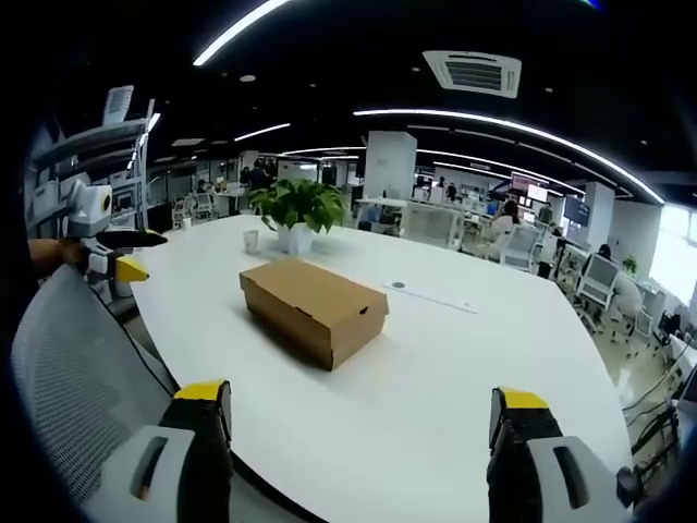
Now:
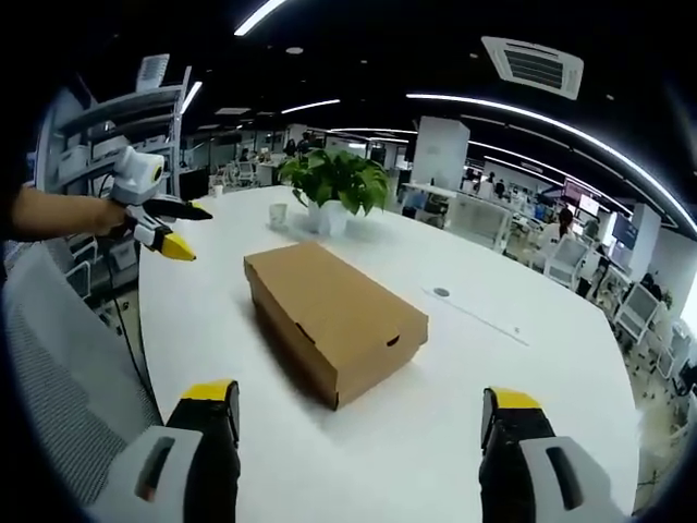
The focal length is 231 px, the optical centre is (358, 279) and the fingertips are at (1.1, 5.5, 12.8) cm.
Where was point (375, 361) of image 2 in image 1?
[355, 327]
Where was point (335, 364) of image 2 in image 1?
[328, 324]
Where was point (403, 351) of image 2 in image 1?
[373, 321]
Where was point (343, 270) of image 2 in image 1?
[320, 272]
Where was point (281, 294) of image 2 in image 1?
[278, 292]
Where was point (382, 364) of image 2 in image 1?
[361, 332]
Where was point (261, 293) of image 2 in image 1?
[258, 296]
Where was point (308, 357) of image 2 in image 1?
[305, 332]
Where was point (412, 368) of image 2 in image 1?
[383, 339]
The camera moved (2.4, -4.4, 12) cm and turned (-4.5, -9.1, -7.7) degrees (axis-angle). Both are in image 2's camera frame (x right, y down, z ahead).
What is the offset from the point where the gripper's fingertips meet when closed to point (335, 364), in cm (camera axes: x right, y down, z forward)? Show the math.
In image 1: (328, 324)
Lens distortion: small
With the camera's turn undone = (328, 324) rotated by (4.5, 9.1, 7.7) degrees = (360, 303)
Shift in y = 303 − 364 = -61 px
Pixels from centre = 303 − 279 = 24 px
Depth = (focal length × move down − pixels from centre × move ahead) ÷ shift = (231 × (-4.4) − 24 × 12) ÷ (-61) = (-1016.4 − 288) ÷ (-61) = -1304.4 ÷ (-61) = 21.4 cm
Right of the camera ≈ -2.3 cm
Down from the camera ≈ 8.3 cm
From the fingertips = (right, down, depth) − fingertips = (-2.3, 8.3, 21.4) − (1.1, 5.5, 12.8) = (-3.4, 2.8, 8.6) cm
Between the fingers? no
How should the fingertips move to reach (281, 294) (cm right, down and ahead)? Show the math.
In image 1: (278, 292)
Lens distortion: small
With the camera's turn undone = (278, 292) rotated by (4.5, 9.1, 7.7) degrees = (317, 266)
Shift in x = 317 − 281 = 36 px
Pixels from centre = 317 − 358 = -41 px
Depth = (focal length × move right − pixels from centre × move ahead) ÷ shift = (231 × 2.4 − (-41) × 12) ÷ 36 = (554.4 − (-492)) ÷ 36 = 1046.4 ÷ 36 = 29.1 cm
Right of the camera ≈ -10.2 cm
Down from the camera ≈ 2.0 cm
From the fingertips = (right, down, depth) − fingertips = (-10.2, 2.0, 29.1) − (1.1, 5.5, 12.8) = (-11.3, -3.5, 16.3) cm
Between the fingers? no
